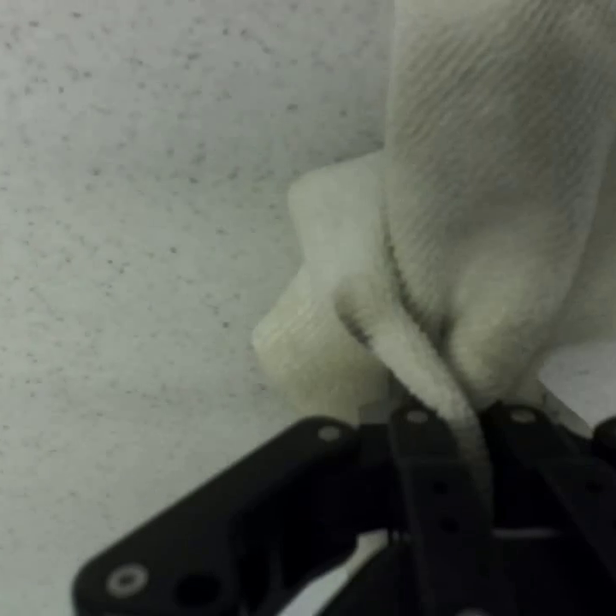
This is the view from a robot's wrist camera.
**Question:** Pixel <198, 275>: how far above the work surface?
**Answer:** 0.0 cm.

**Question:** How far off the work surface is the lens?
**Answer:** 16.9 cm.

